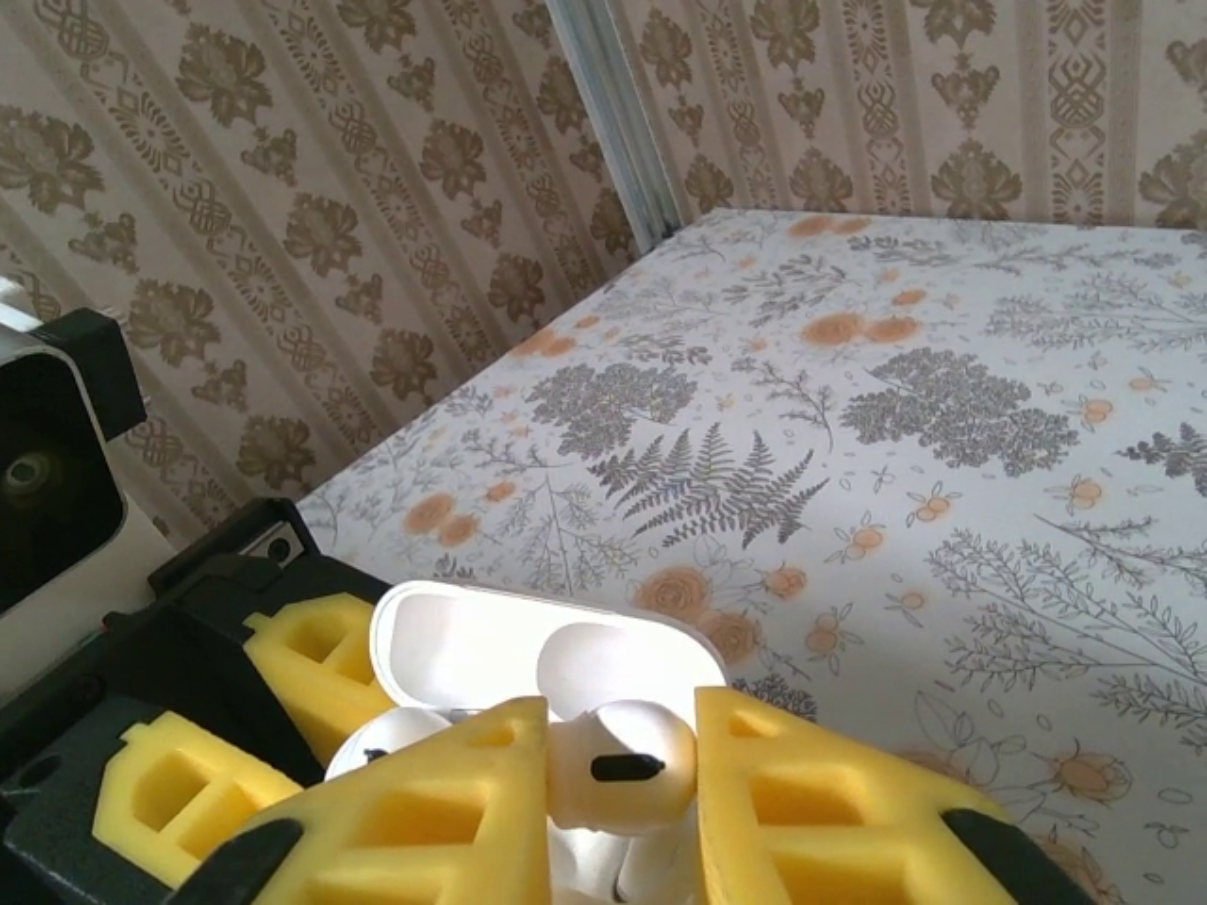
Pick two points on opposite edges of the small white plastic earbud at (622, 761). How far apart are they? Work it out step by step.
Real size ≈ 1.4 cm
Edge pixels: (622, 702), (622, 834)
Size in the image = 834 − 702 = 132 px
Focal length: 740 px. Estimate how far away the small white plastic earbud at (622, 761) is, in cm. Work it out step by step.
Depth = focal length × real size / size in the image = 740 × 1.4 / 132 = 7.8 cm
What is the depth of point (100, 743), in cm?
11.8
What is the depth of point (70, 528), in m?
0.12
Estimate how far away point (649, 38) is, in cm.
68.9
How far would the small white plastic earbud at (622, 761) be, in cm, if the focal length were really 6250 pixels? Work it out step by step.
Depth = focal length × real size / size in the image = 6250 × 1.4 / 132 = 66.3 cm
